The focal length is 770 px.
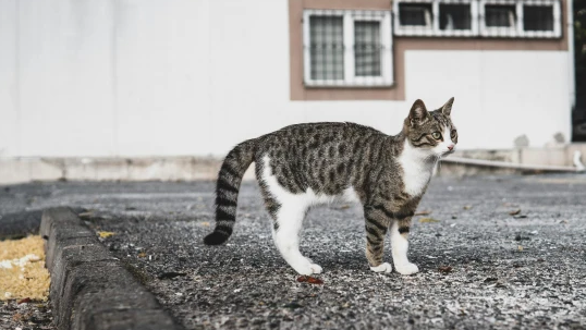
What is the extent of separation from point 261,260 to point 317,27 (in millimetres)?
9927

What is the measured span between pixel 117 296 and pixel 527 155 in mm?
11909

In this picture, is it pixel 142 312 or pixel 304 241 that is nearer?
pixel 142 312

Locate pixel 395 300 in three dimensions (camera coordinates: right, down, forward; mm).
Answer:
(331, 434, 2441)

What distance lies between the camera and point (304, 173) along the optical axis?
3140mm

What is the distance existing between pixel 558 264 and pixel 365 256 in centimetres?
90

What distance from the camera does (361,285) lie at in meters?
2.73

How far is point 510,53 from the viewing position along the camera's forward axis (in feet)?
43.9

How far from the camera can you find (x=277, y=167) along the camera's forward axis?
10.3 ft

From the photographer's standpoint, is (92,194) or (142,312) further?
(92,194)

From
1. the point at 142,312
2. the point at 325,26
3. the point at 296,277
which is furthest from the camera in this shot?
the point at 325,26

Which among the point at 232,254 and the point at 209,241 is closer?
the point at 209,241

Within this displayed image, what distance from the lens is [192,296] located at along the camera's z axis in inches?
102

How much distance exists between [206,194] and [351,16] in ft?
17.2

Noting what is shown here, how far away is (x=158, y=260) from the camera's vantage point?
3497 millimetres

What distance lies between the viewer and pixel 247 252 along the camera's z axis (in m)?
3.73

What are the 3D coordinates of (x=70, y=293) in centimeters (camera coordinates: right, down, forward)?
(-73, 42, 255)

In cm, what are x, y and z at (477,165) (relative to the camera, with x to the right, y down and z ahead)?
(320, 0, 1312)

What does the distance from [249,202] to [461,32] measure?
698 cm

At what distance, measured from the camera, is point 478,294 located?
249 centimetres

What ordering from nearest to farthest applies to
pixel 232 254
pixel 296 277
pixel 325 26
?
pixel 296 277
pixel 232 254
pixel 325 26

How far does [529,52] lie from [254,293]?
11916 millimetres

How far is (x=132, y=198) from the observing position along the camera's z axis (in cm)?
821
